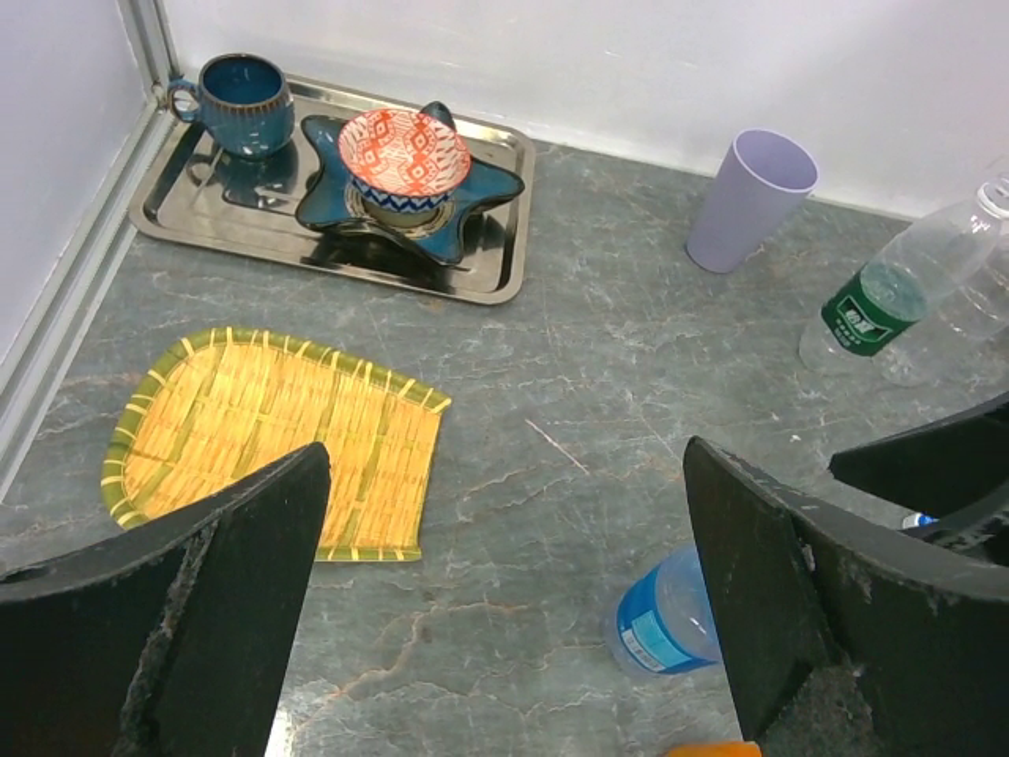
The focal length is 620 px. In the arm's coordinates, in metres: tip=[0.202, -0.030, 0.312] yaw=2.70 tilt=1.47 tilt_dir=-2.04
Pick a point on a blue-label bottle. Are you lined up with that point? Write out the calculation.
Blue-label bottle: at (670, 617)
Spot straight below the gripper: (407, 663)
Gap right in the image ≈ 0.131 m
Gap up in the image ≈ 0.009 m
Image right, in the arm's axes = (cos(yaw), sin(yaw)) = (cos(2.70), sin(2.70)) = (-0.904, 0.427)
Image up, in the arm's axes = (-sin(yaw), cos(yaw)) = (-0.427, -0.904)
Move = gap right × image right + gap up × image up = 0.131 × (-0.904, 0.427) + 0.009 × (-0.427, -0.904) = (-0.122, 0.048) m
New position = tip + move = (0.202, -0.030) + (-0.122, 0.048) = (0.080, 0.018) m
Distance to move = √((-0.122)² + 0.048²) = 0.131 m
Lined up (within 0.02 m)? 0.131 ≥ 0.02, so no
